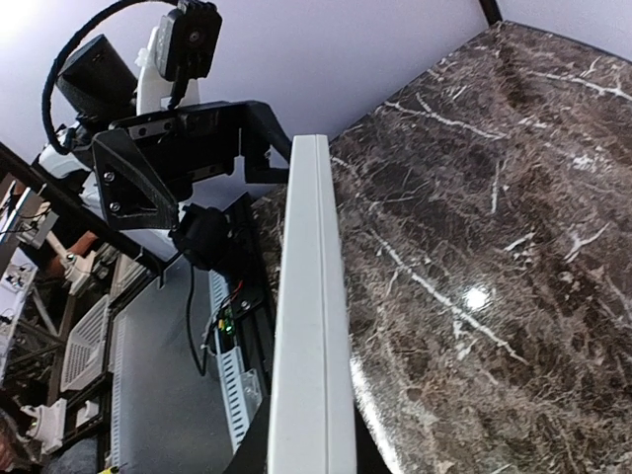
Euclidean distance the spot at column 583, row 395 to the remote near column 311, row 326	12.1 inches
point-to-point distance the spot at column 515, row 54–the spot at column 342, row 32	13.1 inches
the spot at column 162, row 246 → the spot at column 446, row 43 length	31.8 inches
